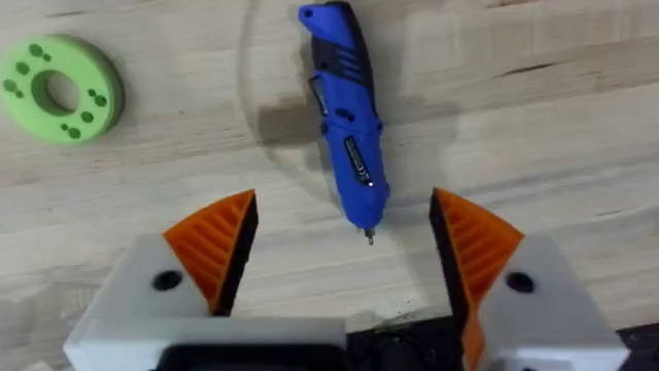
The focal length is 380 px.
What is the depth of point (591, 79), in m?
0.364
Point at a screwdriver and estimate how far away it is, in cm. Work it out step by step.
Position in the image: (345, 123)
Opposite edges: (321, 127), (378, 117)
Span in the image = √((378 − 321)² + (127 − 117)²) = 58 px
Physical span ≈ 5.0 cm
Depth = focal length × physical span ÷ span in the image = 380 × 5.0 ÷ 58 = 32.8 cm
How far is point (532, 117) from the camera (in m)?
0.373
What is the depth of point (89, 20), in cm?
31.2
